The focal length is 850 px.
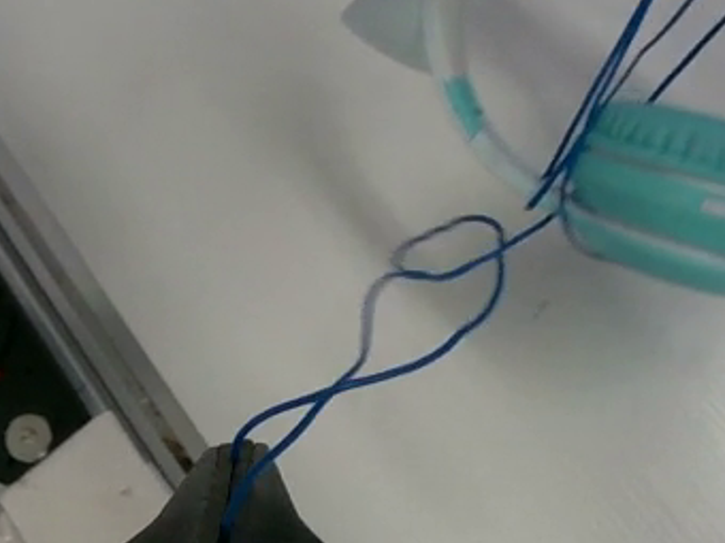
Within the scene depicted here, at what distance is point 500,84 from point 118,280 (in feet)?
0.815

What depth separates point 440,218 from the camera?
47.3cm

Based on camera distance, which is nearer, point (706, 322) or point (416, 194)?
point (706, 322)

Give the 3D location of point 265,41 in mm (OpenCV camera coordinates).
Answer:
(-60, -140, 528)

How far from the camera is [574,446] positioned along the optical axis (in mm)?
425

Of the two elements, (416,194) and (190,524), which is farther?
(416,194)

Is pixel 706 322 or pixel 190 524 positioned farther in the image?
pixel 706 322

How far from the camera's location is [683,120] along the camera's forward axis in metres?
0.289

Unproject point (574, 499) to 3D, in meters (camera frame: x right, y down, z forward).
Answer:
(0.104, 0.112, 0.418)

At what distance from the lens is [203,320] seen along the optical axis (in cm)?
48.5

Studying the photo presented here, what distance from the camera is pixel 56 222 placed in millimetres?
524

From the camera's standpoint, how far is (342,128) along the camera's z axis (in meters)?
0.500

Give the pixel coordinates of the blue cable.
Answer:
[237,484]

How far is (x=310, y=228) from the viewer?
48.7 centimetres

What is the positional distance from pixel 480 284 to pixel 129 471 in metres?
0.223

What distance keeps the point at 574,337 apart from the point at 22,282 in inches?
13.00

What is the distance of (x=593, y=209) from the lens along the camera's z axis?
0.307 meters

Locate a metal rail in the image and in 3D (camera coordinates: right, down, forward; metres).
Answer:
(41, 284), at (-0.202, 0.007, 0.513)

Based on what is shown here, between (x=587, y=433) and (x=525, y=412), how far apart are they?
0.031m
